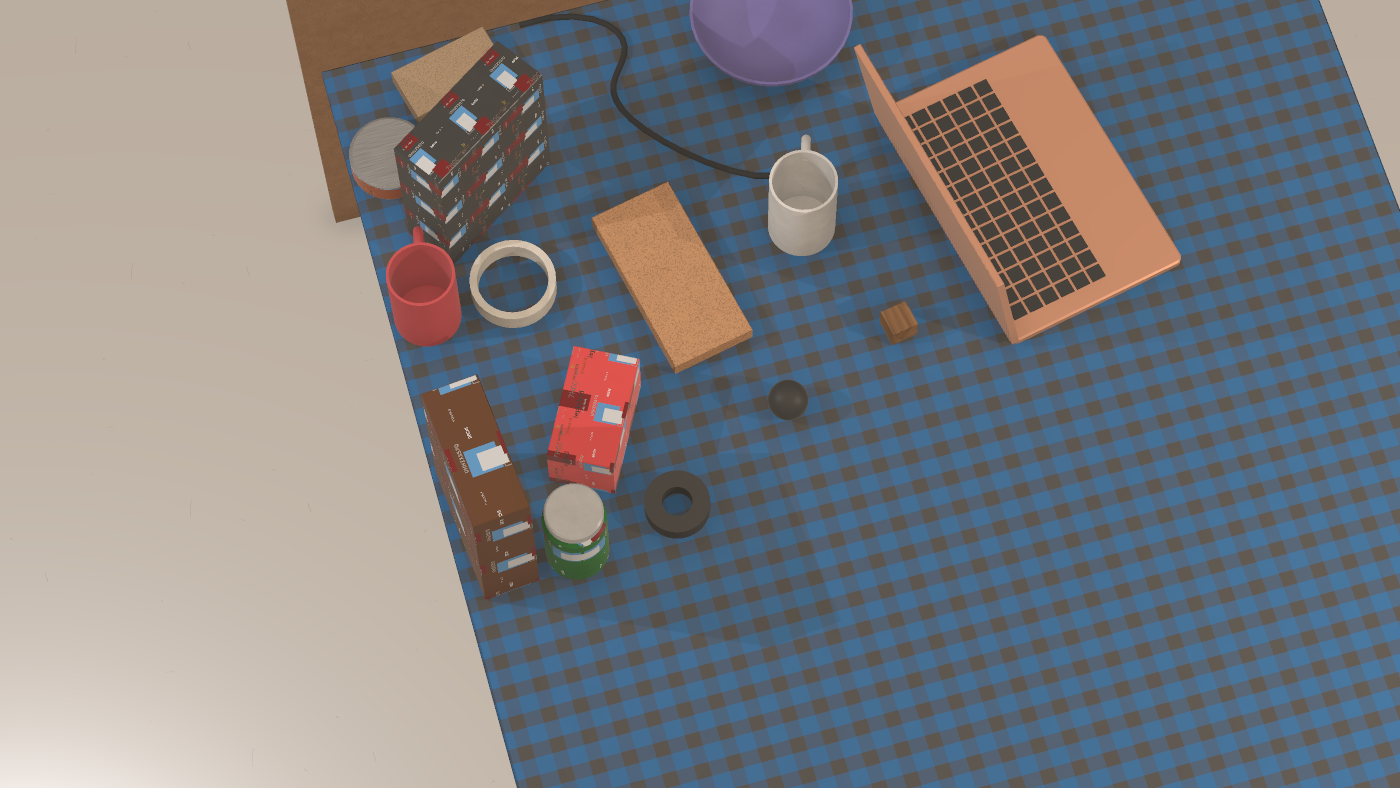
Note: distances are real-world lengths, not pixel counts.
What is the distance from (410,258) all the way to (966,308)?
23.30 inches

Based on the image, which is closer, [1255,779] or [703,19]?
[1255,779]

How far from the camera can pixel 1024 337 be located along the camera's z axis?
4.095m

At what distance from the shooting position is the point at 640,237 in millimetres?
4128

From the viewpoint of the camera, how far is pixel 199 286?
201.44 inches

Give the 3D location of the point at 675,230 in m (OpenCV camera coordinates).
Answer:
(-0.026, -0.174, 4.131)

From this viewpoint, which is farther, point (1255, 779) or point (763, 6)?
point (763, 6)

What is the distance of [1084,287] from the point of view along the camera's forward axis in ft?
13.497

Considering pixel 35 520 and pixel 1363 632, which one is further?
pixel 35 520

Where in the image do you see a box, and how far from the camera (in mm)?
(671,277), 4110 mm

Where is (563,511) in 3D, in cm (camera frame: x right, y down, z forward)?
(-13.8, 11.8, 390.6)

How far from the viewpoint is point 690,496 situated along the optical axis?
4.028 meters

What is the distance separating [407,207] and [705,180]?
32.9 cm

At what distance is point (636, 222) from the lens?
4134 mm

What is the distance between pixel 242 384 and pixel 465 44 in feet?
3.247

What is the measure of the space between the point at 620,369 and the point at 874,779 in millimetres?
497

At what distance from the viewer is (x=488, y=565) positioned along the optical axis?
3.908 meters

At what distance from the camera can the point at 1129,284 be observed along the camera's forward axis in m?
4.115
